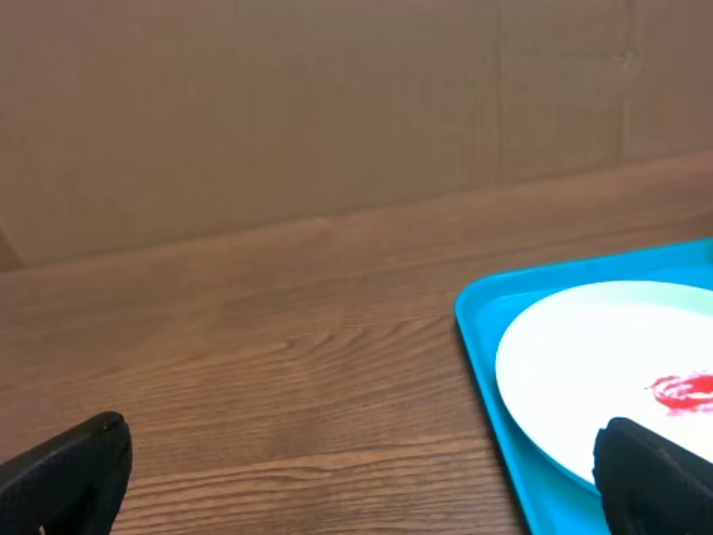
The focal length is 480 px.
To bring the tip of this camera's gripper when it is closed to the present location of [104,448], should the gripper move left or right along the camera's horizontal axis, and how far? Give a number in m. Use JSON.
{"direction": "left", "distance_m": 0.046}

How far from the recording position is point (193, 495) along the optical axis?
11.49 inches

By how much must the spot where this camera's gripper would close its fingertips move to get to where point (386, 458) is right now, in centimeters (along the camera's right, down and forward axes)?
(1.8, 8.2, 19.6)

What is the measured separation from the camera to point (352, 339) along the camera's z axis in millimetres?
396

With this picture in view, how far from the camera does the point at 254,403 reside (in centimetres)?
35.3

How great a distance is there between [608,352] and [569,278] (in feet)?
0.304

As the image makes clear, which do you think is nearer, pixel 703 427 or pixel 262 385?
pixel 703 427

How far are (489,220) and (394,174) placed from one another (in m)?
0.138

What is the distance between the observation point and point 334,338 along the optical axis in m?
0.402

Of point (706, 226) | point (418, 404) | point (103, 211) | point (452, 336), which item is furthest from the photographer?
point (103, 211)

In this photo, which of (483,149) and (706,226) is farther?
(483,149)

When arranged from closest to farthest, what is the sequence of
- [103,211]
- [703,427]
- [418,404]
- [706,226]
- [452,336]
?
1. [703,427]
2. [418,404]
3. [452,336]
4. [706,226]
5. [103,211]

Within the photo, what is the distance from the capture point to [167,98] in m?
0.557

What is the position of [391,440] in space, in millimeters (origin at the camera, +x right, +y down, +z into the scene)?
(22, 108, 301)

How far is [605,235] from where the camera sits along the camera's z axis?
462mm

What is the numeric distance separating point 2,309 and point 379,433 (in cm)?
50.0

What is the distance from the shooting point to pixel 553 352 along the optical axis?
0.328m

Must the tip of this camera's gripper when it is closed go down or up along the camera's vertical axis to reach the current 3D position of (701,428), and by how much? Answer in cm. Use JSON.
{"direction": "down", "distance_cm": 5.5}

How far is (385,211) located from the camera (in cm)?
60.4

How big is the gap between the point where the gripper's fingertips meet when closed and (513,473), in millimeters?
191

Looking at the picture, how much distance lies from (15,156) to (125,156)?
13.4 centimetres

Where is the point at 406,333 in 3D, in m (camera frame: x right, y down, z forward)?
(0.040, 0.053, 0.389)

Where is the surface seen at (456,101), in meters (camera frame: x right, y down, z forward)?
(0.117, -0.193, 0.561)

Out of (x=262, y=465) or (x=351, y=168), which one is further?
(x=351, y=168)

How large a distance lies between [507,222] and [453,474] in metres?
0.320

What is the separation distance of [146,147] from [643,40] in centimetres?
58.9

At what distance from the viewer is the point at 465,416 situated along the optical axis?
1.006 feet
